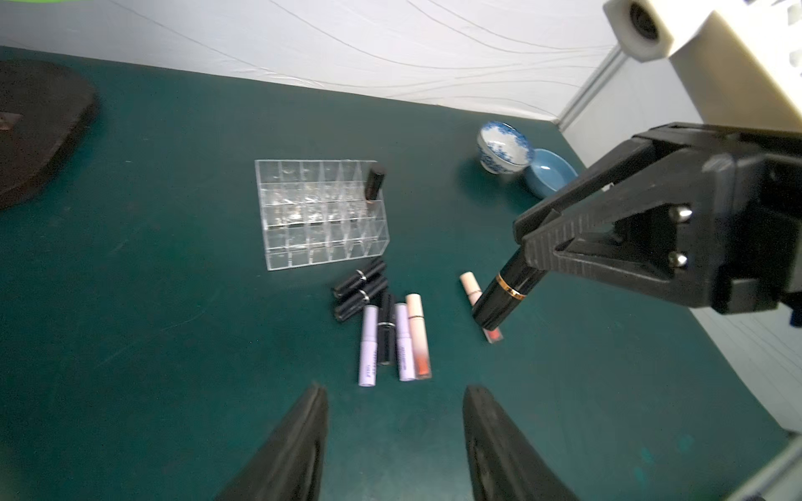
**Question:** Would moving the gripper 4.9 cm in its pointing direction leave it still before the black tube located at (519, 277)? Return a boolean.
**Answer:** true

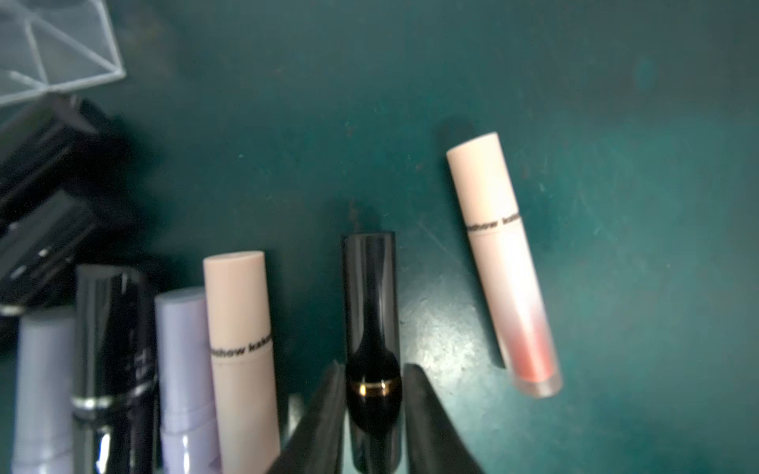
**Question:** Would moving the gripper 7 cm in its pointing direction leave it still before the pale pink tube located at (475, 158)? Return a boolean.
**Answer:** false

